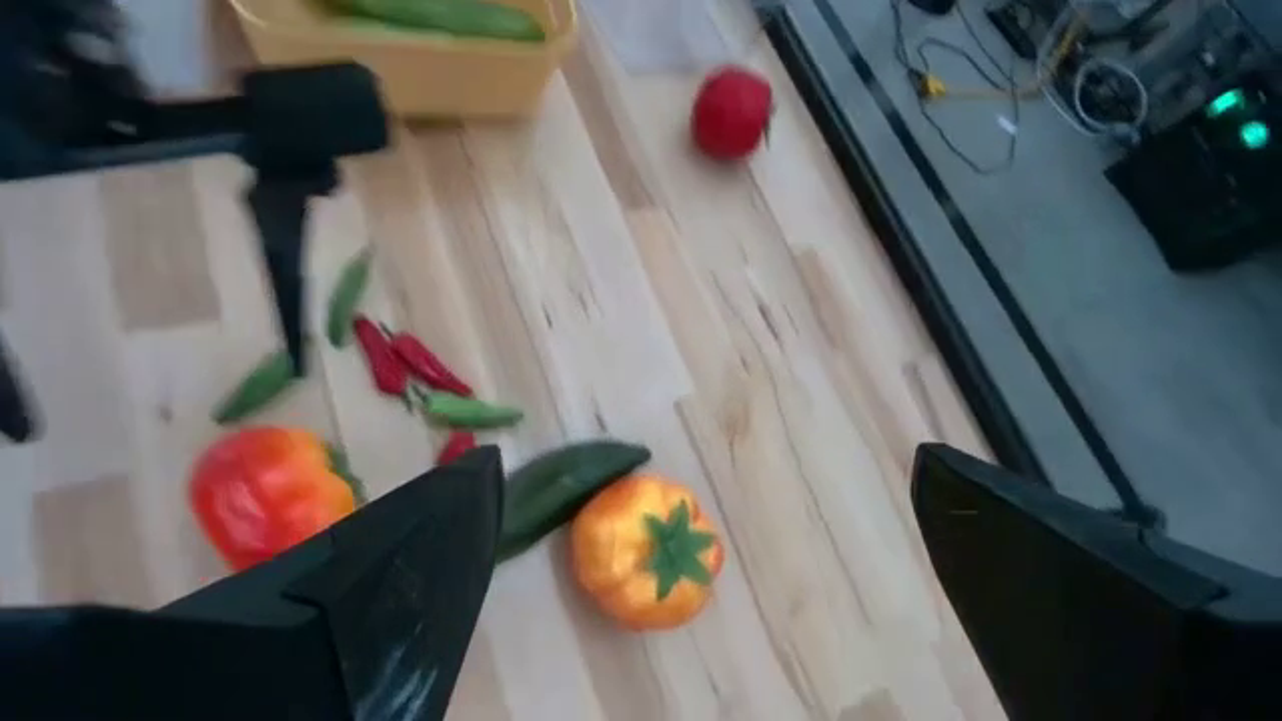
the orange pepper @ x=648, y=549 width across ... 7.3 cm
width across the red tomato @ x=736, y=99 ... 5.9 cm
true distance the green cucumber @ x=553, y=483 to the orange pepper @ x=648, y=549 ... 6.8 cm
